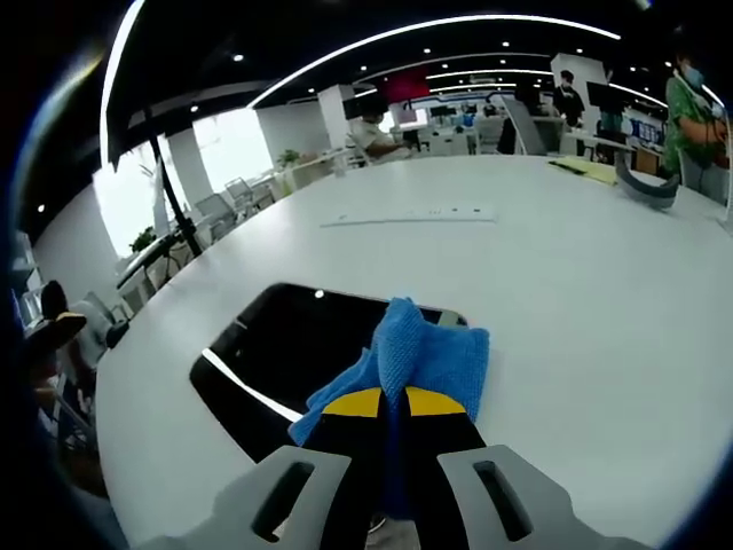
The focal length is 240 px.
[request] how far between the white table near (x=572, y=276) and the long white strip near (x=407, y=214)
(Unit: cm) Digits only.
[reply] 26
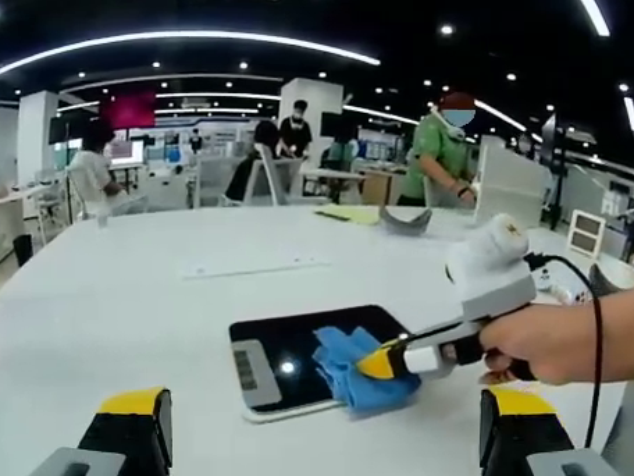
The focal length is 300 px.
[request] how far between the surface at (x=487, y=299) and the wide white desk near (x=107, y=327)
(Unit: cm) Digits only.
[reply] 45
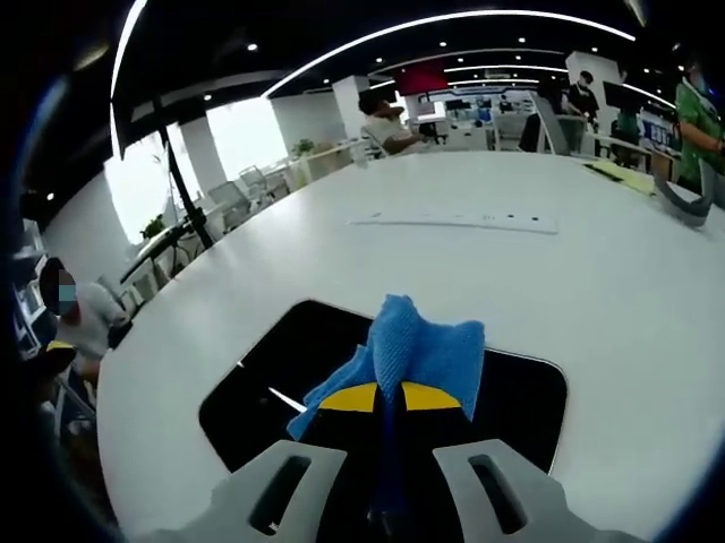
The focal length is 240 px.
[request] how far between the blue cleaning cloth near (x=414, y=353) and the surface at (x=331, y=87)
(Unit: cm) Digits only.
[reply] 684
